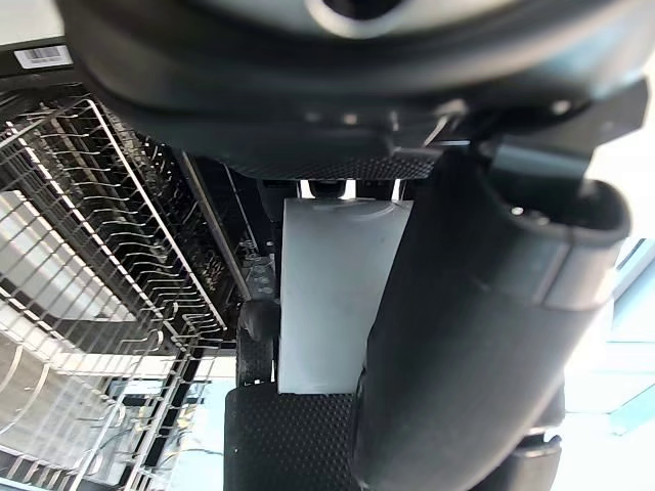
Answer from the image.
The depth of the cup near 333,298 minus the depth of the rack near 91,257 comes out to -14.6 inches.
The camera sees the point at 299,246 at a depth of 3.8 inches.
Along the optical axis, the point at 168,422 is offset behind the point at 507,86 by 18.5 inches.
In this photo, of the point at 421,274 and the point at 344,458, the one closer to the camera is the point at 421,274.
